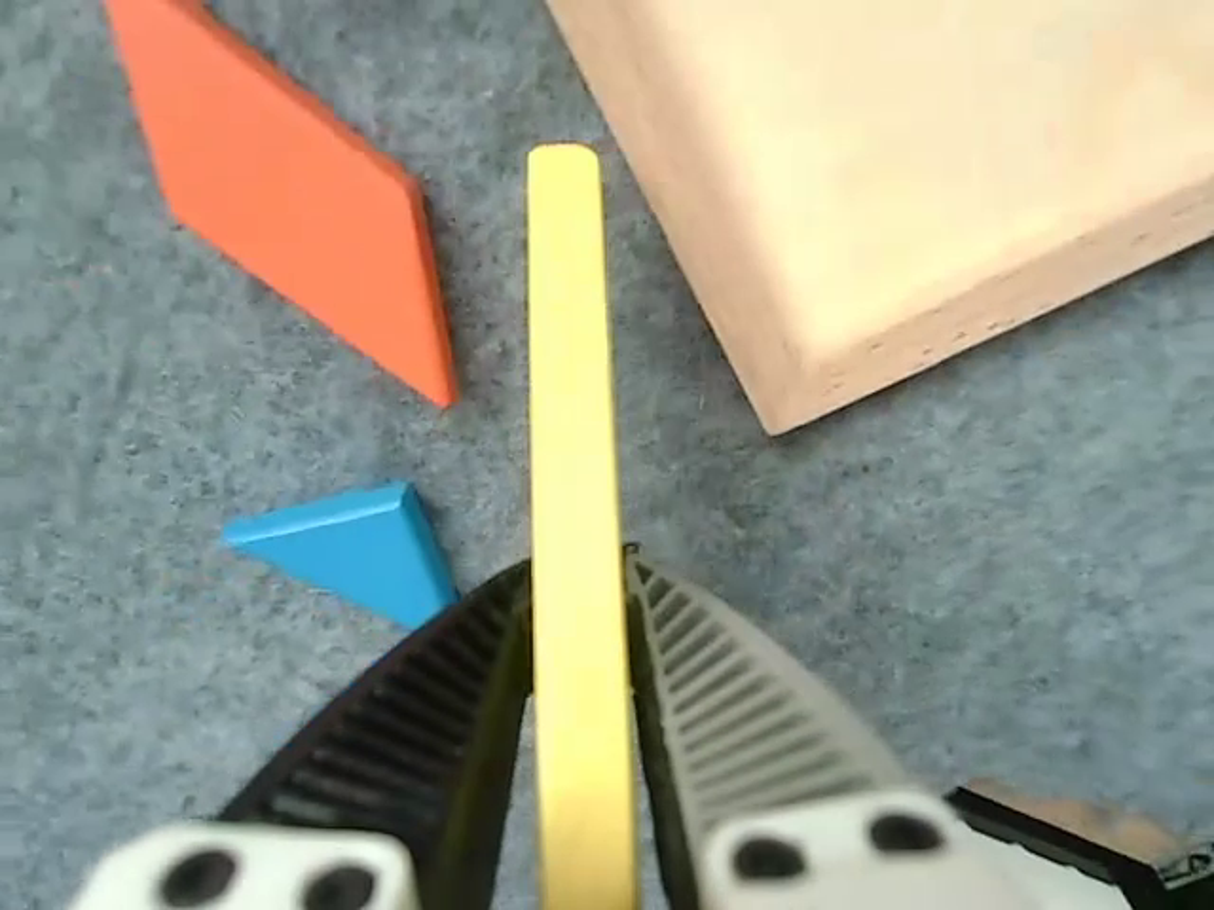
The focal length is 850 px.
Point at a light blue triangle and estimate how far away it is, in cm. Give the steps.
Position in the image: (351, 546)
Endpoints: (328, 591), (374, 487)
Size in the image = √((374 − 328)² + (591 − 487)²) = 114 px
Actual size ≈ 2.1 cm
Depth = focal length × actual size ÷ size in the image = 850 × 2.1 ÷ 114 = 15.7 cm
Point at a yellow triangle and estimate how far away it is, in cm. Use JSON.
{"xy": [566, 380], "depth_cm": 10.3}
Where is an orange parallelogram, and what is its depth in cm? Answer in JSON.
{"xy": [287, 190], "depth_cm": 12.0}
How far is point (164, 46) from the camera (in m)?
0.112
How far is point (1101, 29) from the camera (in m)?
0.118
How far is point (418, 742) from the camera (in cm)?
9.0
